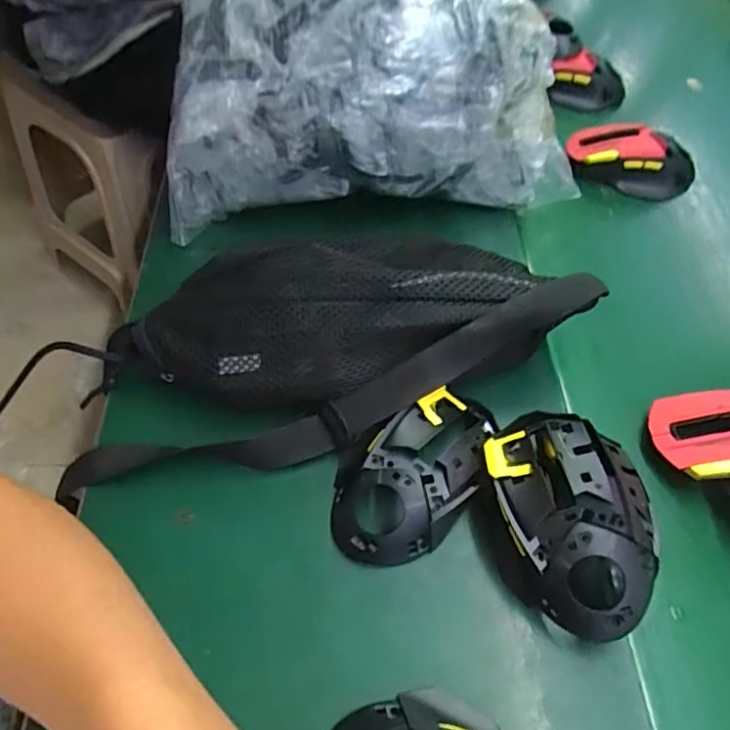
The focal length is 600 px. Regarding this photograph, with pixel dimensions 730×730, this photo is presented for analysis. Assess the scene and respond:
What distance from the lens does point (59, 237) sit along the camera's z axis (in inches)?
48.32

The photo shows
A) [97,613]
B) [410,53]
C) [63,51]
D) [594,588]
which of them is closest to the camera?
[97,613]

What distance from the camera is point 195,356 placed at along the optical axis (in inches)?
14.45

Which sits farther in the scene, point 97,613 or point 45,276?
point 45,276

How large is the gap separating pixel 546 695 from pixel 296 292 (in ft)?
0.817

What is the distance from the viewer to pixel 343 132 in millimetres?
413

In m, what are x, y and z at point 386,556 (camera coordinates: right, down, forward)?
(0.012, 0.106, 0.334)

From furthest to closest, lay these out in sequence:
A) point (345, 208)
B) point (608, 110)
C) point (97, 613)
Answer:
point (608, 110) > point (345, 208) > point (97, 613)

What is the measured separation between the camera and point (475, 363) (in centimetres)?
36.0

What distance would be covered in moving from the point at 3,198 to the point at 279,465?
1.297 metres

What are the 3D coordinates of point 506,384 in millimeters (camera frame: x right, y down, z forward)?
(96, 13, 408)

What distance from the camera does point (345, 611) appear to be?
32.8cm

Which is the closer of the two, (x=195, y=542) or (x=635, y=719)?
(x=635, y=719)

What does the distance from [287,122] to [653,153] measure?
320 mm

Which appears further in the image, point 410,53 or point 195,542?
point 410,53

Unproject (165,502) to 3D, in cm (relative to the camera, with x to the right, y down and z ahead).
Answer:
(-11.6, 8.0, 35.4)

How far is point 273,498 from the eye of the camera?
355 mm

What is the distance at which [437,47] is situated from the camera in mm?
392

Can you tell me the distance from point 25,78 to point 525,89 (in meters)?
0.893

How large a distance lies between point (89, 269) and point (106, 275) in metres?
0.050

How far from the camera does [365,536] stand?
32.9 centimetres

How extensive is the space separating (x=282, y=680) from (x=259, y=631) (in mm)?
27

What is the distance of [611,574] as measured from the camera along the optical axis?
0.942 feet
